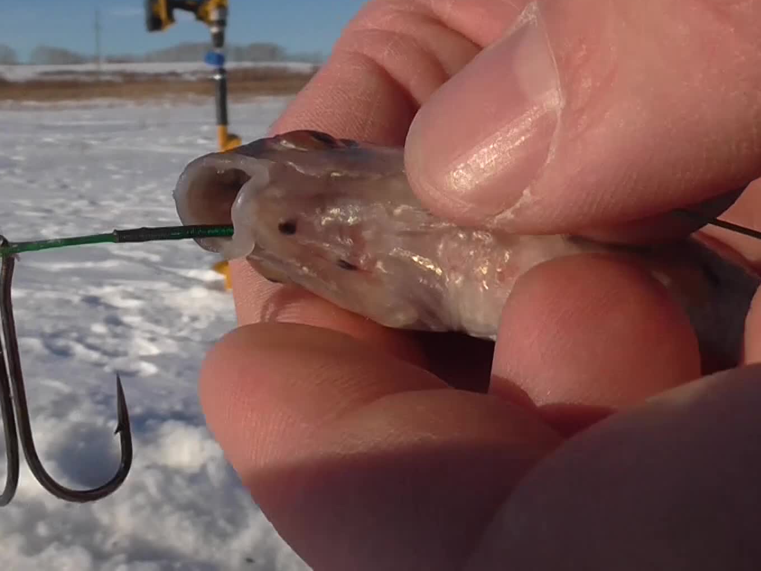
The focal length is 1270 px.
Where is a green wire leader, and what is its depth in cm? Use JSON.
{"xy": [111, 237], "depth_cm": 17.1}
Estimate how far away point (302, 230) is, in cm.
17.6
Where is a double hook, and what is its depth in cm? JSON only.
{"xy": [17, 395], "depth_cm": 17.3}
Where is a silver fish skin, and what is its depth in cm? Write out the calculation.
Position in the image: (411, 247)
Endpoints: (174, 191), (746, 311)
Span in pixels = sqrt((746 - 174)^2 + (311 - 191)^2) = 584 px
Physical span ≈ 8.2 cm
Distance = focal length * physical span / span in pixels = 1270 * 8.2 / 584 = 17.8 cm
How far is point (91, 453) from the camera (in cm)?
25.9
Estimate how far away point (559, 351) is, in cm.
15.5
